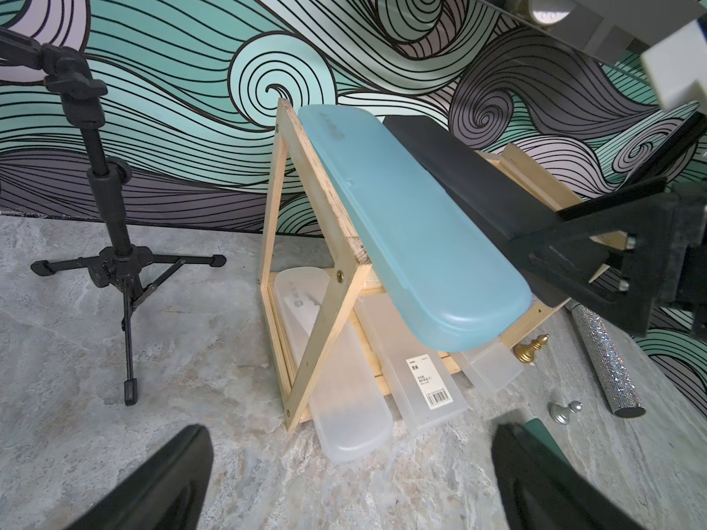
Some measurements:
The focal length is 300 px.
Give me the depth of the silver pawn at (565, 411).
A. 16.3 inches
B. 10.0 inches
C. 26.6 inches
A. 16.3 inches
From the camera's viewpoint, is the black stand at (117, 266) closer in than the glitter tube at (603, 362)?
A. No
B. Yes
B. Yes
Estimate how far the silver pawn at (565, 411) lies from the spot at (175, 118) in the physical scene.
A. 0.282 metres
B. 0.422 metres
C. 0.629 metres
C. 0.629 metres
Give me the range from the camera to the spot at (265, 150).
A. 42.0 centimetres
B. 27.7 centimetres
A. 42.0 centimetres
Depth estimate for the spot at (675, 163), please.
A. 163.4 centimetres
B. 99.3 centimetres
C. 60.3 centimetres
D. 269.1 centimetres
C. 60.3 centimetres
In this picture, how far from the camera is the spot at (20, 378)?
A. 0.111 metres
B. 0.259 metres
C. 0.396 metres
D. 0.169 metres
B. 0.259 metres
